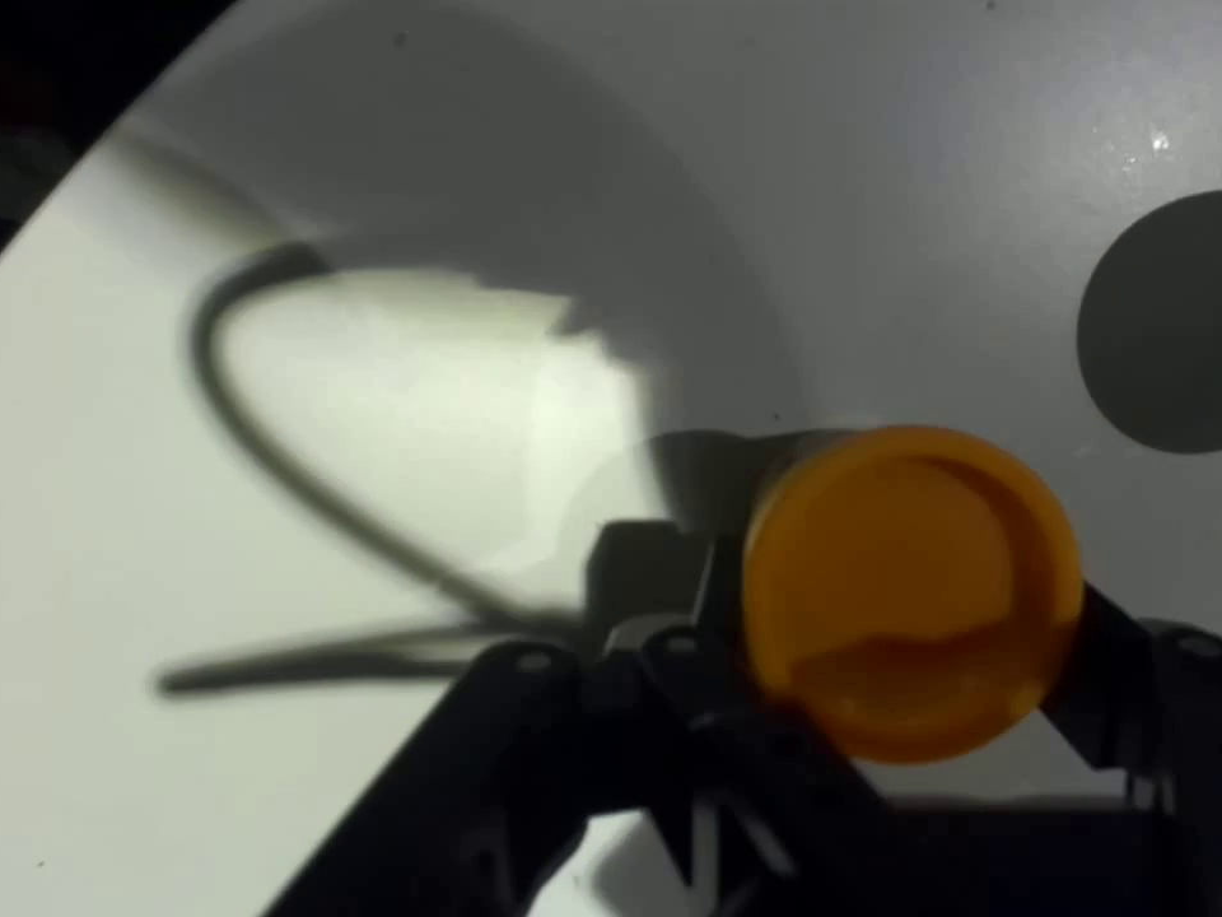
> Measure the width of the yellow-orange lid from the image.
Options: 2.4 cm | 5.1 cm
5.1 cm
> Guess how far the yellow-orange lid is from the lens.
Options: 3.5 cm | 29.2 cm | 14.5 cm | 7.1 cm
14.5 cm
